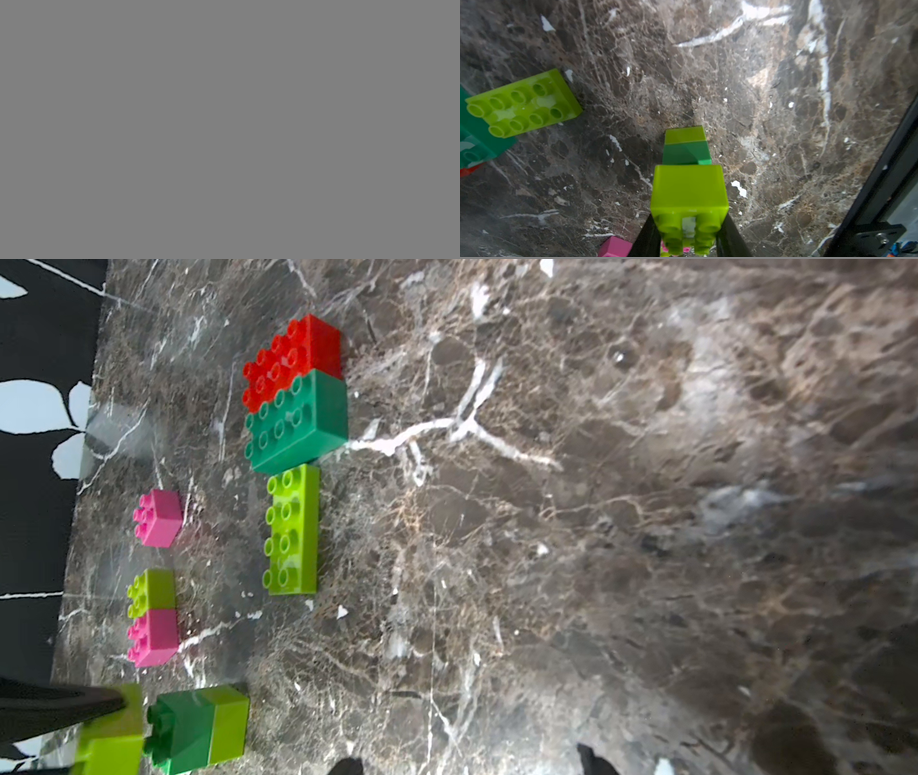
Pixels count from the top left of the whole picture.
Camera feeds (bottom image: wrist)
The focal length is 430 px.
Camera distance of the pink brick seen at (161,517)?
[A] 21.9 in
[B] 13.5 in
B
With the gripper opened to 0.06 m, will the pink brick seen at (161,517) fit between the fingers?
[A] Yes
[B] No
A
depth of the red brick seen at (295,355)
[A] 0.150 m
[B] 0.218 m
B
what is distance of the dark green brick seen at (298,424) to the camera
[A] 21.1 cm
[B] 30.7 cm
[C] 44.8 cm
A
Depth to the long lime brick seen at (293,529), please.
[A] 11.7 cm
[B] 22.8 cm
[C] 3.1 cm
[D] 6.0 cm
B
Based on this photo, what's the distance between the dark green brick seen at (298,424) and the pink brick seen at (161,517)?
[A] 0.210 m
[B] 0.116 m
A
